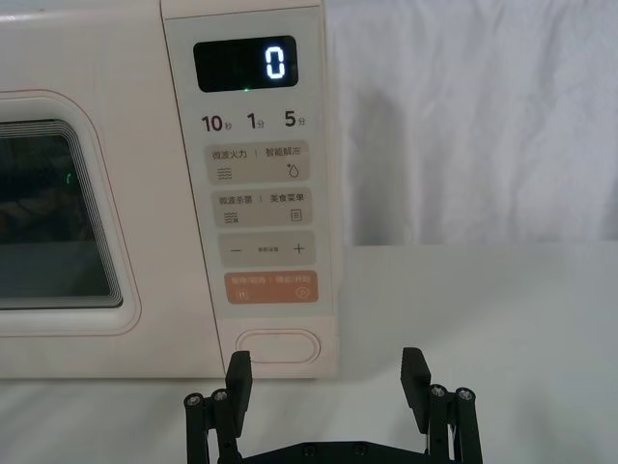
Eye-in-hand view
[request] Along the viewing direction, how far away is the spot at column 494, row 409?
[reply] 0.25 m
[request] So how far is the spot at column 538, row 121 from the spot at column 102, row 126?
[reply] 0.52 m
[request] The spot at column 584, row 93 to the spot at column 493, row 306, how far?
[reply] 0.33 m
